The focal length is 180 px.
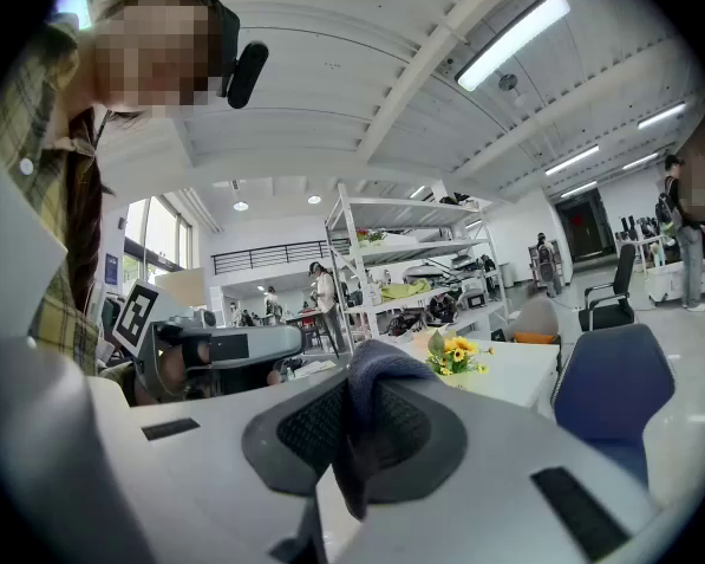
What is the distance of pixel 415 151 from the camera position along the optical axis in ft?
7.114

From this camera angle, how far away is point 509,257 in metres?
4.298

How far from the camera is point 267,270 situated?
6.778m

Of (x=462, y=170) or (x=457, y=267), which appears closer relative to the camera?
(x=457, y=267)

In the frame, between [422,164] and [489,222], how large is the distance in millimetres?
3949

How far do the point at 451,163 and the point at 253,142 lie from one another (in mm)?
2994

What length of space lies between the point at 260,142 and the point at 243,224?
5.945 meters

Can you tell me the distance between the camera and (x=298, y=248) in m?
7.146

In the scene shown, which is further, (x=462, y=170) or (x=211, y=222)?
(x=211, y=222)

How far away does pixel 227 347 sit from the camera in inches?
4.53

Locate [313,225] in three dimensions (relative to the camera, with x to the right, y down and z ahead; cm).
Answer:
(-165.0, -239.4, 726.9)

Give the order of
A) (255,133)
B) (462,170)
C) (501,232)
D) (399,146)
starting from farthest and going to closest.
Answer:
(501,232) → (462,170) → (399,146) → (255,133)

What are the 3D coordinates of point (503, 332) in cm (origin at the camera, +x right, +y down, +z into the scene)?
(115.1, 38.9, 108.0)

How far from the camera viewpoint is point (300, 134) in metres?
1.605

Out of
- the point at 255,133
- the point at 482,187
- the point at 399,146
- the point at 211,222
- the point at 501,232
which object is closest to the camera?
the point at 255,133

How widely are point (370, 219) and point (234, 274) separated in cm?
669.1

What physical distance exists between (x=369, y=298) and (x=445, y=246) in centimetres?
105.2

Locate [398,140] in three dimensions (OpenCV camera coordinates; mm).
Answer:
(581, -1840, 1912)

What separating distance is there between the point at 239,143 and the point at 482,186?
4.593 metres

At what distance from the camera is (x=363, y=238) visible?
4.414ft

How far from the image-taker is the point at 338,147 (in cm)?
191.4

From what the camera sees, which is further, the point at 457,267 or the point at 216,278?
the point at 216,278

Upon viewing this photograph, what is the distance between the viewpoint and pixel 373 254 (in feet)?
4.435
